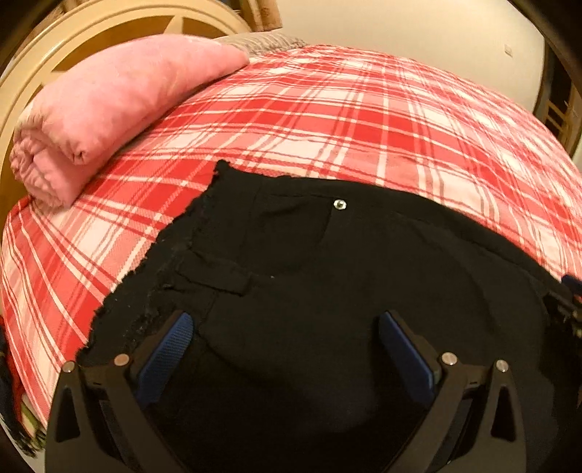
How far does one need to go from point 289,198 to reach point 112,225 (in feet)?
0.57

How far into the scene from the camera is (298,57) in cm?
49.5

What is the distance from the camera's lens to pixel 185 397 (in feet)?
0.28

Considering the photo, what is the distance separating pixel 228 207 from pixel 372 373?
133mm

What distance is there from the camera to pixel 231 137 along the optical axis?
0.23 m

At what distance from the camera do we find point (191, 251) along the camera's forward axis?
0.415 feet

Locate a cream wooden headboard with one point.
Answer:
(91, 28)

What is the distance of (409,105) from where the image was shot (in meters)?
0.26

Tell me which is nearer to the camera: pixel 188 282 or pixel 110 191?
pixel 188 282

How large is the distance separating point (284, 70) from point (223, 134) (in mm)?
322

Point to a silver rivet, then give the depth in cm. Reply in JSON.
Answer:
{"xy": [340, 204], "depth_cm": 14.5}

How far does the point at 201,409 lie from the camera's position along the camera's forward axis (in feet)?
0.27

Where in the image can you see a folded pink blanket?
(108, 102)

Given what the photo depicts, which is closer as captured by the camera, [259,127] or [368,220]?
[368,220]

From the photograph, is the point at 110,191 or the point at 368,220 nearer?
the point at 368,220

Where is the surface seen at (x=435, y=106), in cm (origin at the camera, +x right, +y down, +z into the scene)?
(26.5, -24.8, 26.4)

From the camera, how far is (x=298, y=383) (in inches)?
3.52

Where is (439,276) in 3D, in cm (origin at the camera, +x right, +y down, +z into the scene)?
(9.4, 1.7, 11.0)

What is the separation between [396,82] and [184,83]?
16.95 inches

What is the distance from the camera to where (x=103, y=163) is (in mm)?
236
